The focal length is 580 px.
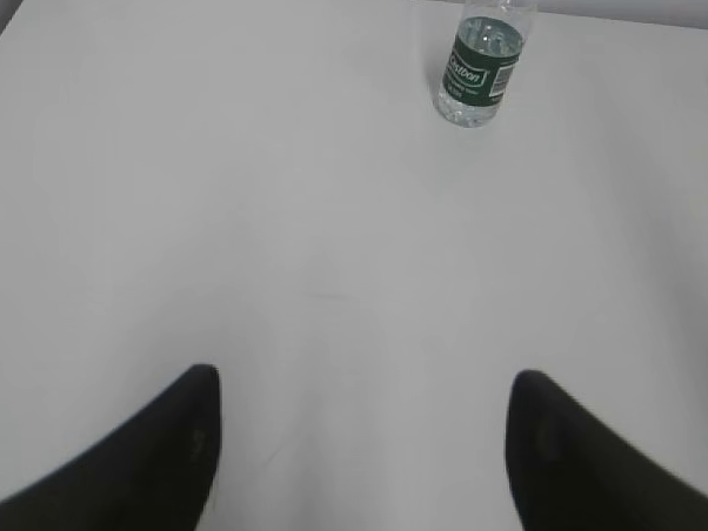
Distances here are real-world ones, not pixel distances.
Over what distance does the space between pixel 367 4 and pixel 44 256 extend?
451 mm

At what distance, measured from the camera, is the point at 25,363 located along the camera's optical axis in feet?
1.154

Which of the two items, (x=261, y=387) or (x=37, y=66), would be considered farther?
(x=37, y=66)

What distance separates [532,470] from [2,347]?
1.145ft

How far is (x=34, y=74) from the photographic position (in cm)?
51.6

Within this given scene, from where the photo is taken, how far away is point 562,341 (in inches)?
15.78

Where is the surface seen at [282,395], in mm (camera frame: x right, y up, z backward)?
(-43, -79, -356)

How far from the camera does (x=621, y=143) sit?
54.3cm

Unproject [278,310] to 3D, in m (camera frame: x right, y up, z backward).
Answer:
(-0.051, -0.030, -0.392)

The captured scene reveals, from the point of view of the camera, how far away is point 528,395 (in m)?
0.109

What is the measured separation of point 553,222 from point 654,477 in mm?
413

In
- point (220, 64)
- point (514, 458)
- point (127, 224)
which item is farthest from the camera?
point (220, 64)

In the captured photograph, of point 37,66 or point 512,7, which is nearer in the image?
point 512,7

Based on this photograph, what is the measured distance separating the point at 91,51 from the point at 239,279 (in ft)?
1.005

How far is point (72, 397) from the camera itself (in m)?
0.343

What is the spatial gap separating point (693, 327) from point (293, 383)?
0.946 feet

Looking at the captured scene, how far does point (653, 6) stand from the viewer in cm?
71.1

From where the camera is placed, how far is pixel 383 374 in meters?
0.371

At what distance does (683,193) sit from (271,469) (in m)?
0.420

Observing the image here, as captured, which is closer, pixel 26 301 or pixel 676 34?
pixel 26 301

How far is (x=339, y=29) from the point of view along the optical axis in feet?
2.020

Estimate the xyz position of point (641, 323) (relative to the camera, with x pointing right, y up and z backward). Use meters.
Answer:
(0.206, -0.041, -0.417)

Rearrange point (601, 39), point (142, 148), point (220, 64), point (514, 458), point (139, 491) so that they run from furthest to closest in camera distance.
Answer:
point (601, 39) → point (220, 64) → point (142, 148) → point (514, 458) → point (139, 491)
